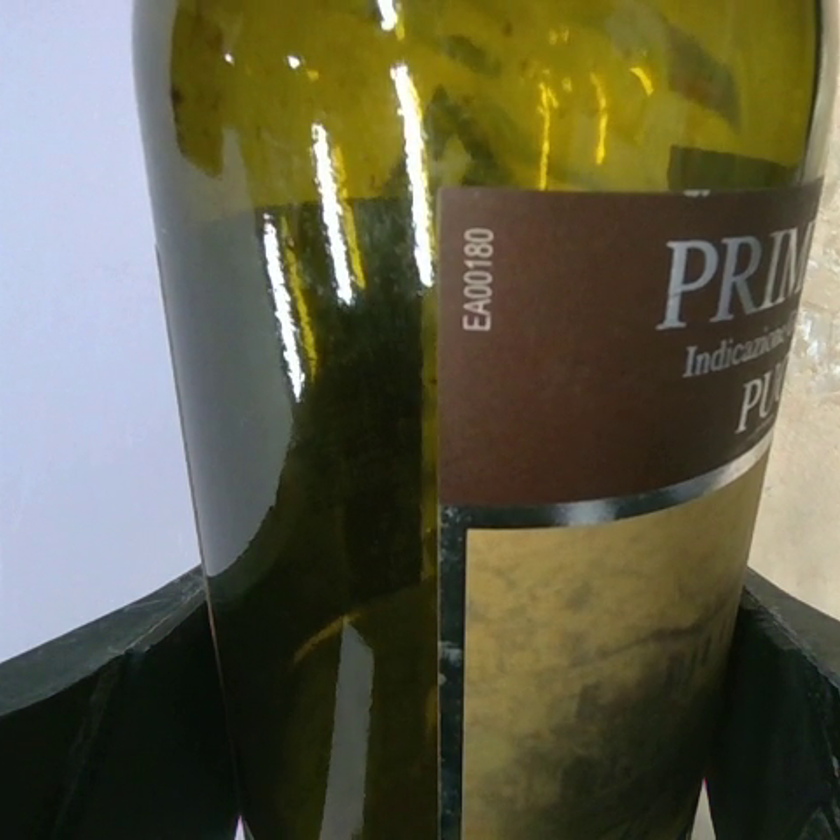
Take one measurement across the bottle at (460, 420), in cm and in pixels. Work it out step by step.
True span ≈ 6.2 cm
Endpoints: (182, 420), (772, 420)
Span in the image = 772 - 182 = 590 px
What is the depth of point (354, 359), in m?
0.065
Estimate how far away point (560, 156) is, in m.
0.059
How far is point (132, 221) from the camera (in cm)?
65.7
